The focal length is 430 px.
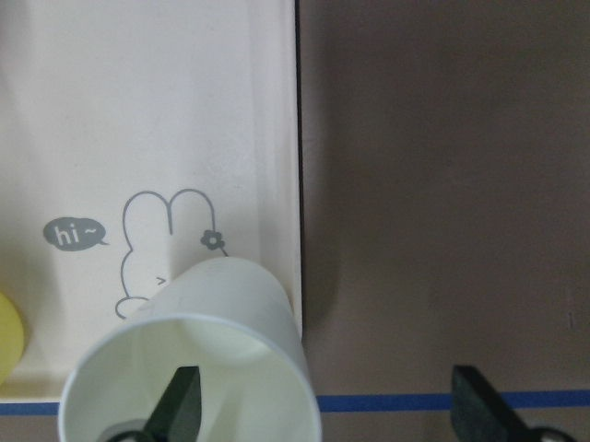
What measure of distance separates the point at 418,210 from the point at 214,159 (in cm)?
9.6

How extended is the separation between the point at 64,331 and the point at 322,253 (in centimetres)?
13.2

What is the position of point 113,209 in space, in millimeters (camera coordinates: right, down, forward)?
(-84, -6, 195)

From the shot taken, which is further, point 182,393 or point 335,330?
point 335,330

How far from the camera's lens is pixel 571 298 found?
8.21 inches

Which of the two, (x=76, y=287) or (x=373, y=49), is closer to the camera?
(x=373, y=49)

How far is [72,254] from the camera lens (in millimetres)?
200

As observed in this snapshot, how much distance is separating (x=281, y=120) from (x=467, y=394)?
0.13 m

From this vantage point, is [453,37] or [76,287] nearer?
[453,37]

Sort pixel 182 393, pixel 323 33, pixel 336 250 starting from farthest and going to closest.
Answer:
pixel 336 250
pixel 323 33
pixel 182 393

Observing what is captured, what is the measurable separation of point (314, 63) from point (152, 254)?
4.46 inches

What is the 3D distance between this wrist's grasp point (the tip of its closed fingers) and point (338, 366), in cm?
5.9

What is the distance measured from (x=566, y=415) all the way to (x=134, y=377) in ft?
0.71

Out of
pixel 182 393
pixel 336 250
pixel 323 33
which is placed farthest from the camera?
pixel 336 250

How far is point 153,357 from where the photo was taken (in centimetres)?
18.2

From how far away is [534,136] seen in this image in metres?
0.19

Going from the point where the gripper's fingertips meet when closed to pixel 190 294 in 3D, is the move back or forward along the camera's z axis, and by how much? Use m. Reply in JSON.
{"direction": "back", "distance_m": 0.020}

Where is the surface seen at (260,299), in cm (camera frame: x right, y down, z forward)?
(-1.3, 2.7, 15.2)

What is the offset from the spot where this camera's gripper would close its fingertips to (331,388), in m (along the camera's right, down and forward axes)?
(0.005, 0.028, 0.059)

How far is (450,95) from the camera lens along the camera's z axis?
0.18m

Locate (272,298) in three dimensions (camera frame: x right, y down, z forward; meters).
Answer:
(-0.009, 0.029, 0.163)

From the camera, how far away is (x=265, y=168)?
0.19m

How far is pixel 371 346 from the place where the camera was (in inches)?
8.42

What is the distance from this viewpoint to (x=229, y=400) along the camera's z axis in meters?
0.19

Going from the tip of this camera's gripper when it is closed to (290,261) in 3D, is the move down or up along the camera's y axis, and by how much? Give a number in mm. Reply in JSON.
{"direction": "up", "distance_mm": 39}

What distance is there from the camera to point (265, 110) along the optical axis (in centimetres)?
18.4

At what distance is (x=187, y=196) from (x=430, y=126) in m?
0.11
